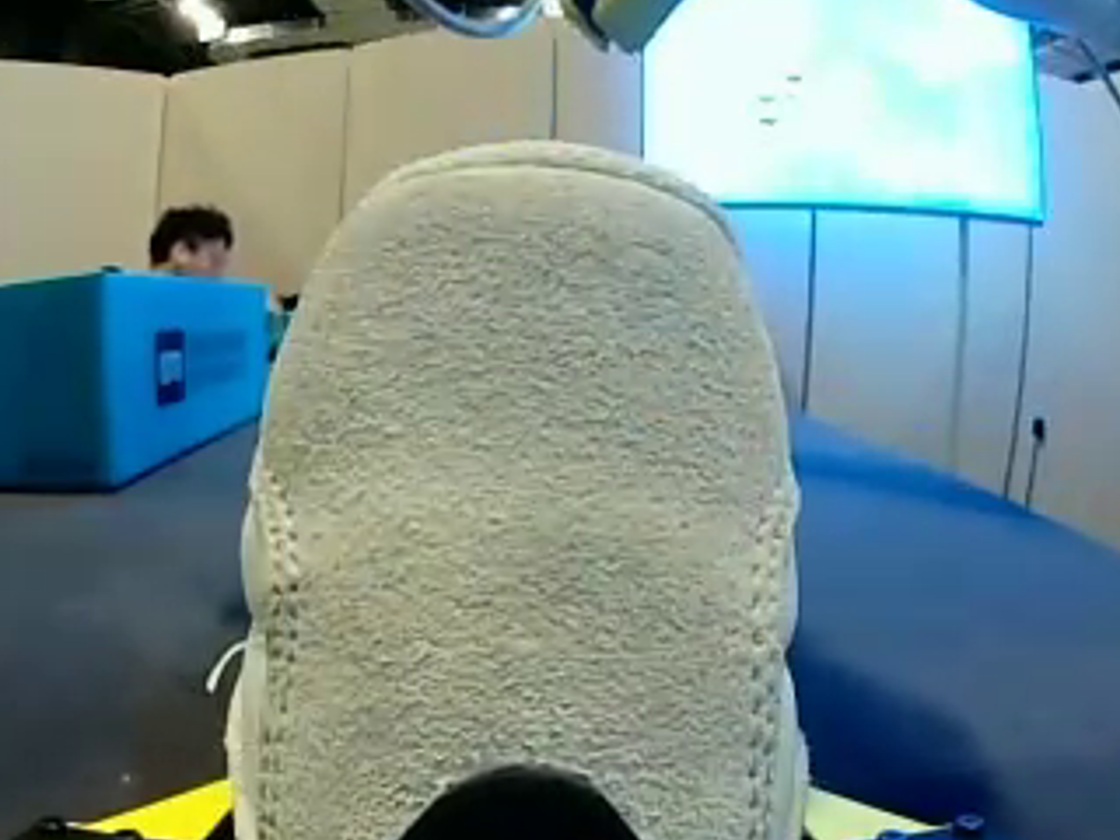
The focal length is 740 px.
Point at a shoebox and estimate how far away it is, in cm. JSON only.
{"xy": [68, 383], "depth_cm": 40.7}
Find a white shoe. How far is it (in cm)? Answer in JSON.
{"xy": [516, 537], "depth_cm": 9.0}
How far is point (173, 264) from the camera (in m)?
1.75
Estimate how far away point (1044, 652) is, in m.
0.23
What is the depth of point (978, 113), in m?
1.26
